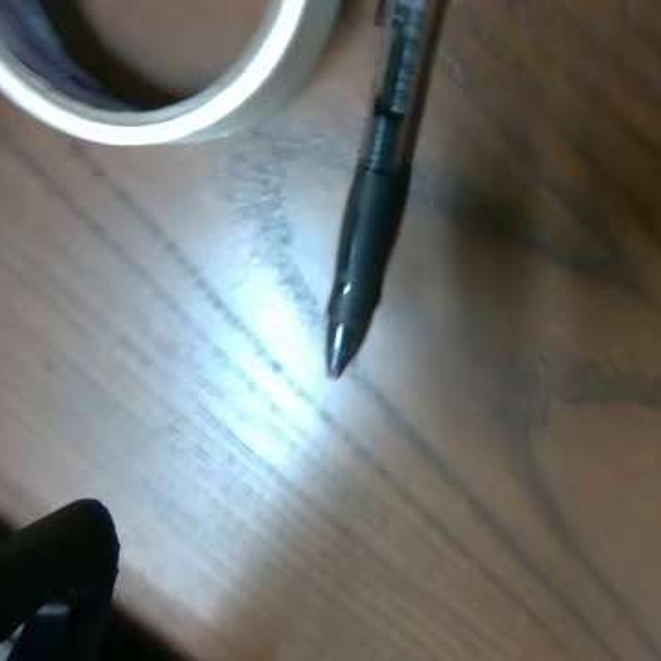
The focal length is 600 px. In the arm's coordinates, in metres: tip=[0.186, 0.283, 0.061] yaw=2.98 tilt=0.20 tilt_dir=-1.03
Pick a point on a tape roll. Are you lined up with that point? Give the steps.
Tape roll: at (13, 35)
Spot straight below the gripper: (435, 382)
Error right in the picture ≈ -0.100 m
Error up in the picture ≈ 0.088 m
Picture right, in the arm's axes = (cos(yaw), sin(yaw)) = (cos(2.98), sin(2.98)) = (-0.987, 0.161)
Picture up, in the arm's axes = (-sin(yaw), cos(yaw)) = (-0.161, -0.987)
Move = error right · picture right + error up · picture up = -0.100 · (-0.987, 0.161) + 0.088 · (-0.161, -0.987) = (0.085, -0.103) m
Target = tip + move = (0.186, 0.283) + (0.085, -0.103) = (0.271, 0.180) m
Length of the move = √(0.085² + (-0.103)²) = 0.134 m
Lined up (within 0.02 m)? 0.134 ≥ 0.02, so no
